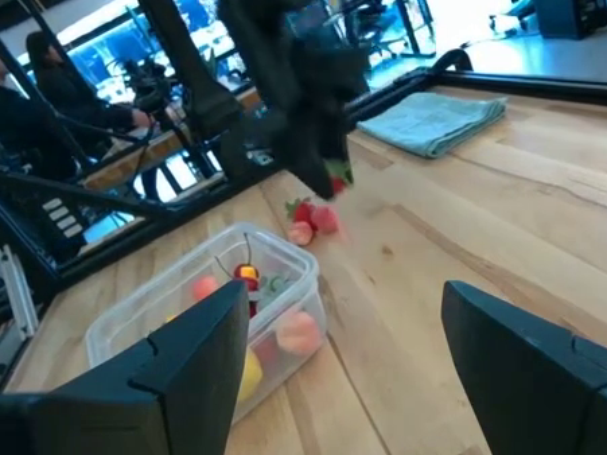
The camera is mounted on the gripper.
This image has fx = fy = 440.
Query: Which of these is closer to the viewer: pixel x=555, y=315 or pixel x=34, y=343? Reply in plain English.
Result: Comparing how far pixel x=555, y=315 and pixel x=34, y=343 are from the camera, the nearer is pixel x=555, y=315.
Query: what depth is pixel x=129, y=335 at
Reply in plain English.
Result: Looking through the camera, pixel x=129, y=335 is about 0.372 m away.
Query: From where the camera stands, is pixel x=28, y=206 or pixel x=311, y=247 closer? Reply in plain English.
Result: Of the two, pixel x=28, y=206 and pixel x=311, y=247, the one nearest the camera is pixel x=311, y=247.
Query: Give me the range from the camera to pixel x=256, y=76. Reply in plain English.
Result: Relative to the camera, pixel x=256, y=76 sits at a depth of 0.409 m.
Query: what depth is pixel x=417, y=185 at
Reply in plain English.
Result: From the lens, pixel x=417, y=185 is about 0.480 m away.
